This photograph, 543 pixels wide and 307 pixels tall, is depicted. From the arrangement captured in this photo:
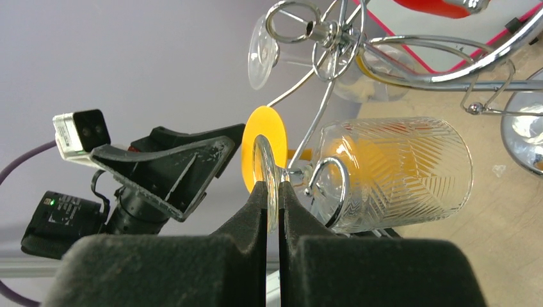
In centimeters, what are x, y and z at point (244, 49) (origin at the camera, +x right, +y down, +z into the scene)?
(-6.8, -22.9, 58.4)

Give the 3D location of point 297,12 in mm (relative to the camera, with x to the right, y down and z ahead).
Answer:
(44, -308, 584)

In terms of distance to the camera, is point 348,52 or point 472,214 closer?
point 348,52

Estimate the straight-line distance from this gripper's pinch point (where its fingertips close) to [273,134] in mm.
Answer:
62

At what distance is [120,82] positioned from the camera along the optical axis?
21.52 inches

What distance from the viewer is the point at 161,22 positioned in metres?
0.53

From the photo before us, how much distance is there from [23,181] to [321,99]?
0.67 meters

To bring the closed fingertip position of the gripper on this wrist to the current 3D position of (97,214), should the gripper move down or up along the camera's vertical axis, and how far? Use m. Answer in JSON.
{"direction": "down", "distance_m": 0.042}

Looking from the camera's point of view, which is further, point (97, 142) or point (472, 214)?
point (472, 214)

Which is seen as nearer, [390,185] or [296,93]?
[390,185]

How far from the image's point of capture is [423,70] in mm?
500

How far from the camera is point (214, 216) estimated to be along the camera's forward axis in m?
0.72

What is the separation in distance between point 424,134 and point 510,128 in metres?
0.29

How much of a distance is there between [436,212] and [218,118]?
539 millimetres

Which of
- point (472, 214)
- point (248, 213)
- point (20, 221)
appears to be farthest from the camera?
point (20, 221)

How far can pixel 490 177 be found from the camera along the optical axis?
37.8 centimetres

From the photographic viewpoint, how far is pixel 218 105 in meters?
0.61

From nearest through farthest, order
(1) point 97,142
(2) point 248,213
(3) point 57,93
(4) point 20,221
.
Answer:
1. (2) point 248,213
2. (1) point 97,142
3. (3) point 57,93
4. (4) point 20,221

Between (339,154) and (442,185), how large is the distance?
0.06 meters

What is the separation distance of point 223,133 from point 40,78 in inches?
17.21

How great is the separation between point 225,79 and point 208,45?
74mm

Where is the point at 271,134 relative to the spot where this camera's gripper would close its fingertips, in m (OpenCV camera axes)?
(-0.002, -0.032, 0.055)

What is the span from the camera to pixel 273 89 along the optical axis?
2.077ft

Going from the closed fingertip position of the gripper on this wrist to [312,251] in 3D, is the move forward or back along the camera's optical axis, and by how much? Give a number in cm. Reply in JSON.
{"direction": "back", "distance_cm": 11.6}

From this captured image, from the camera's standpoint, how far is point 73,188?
1.978 feet

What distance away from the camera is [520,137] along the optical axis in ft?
1.09

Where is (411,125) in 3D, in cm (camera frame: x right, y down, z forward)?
(7.5, -1.8, 15.4)
